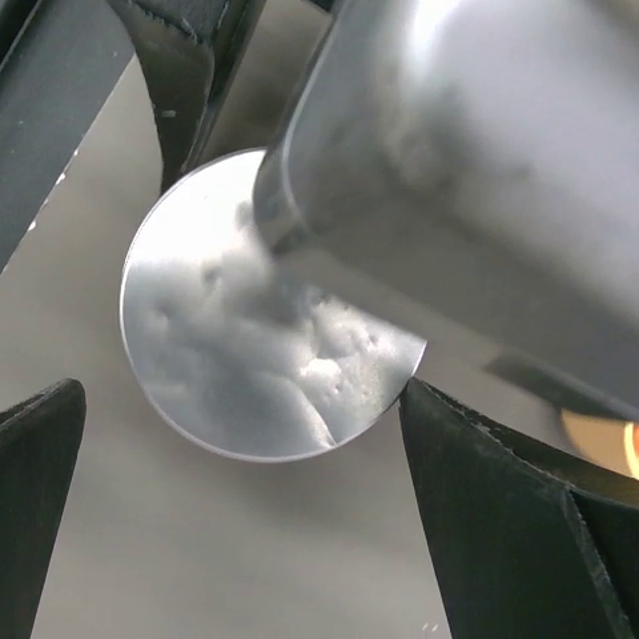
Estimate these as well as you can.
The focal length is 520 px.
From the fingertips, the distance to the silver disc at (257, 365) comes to 1.8 centimeters.
